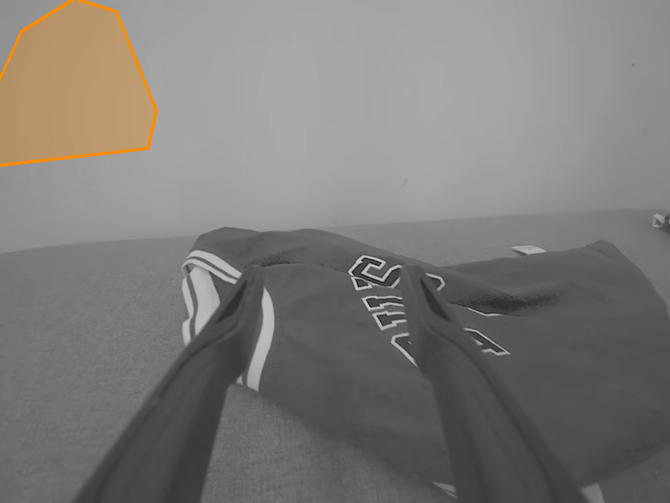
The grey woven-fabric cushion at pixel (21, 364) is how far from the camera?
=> Roughly 22.0 cm
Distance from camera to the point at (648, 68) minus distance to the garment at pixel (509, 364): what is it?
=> Roughly 37.8 cm
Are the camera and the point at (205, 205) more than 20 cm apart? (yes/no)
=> Yes
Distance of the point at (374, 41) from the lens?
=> Roughly 47.5 cm
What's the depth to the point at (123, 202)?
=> Roughly 50.0 cm
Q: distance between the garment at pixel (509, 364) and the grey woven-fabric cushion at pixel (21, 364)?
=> Roughly 32.8 cm
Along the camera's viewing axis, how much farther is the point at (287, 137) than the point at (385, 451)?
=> Roughly 34.3 cm
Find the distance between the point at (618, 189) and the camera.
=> Roughly 69.6 cm
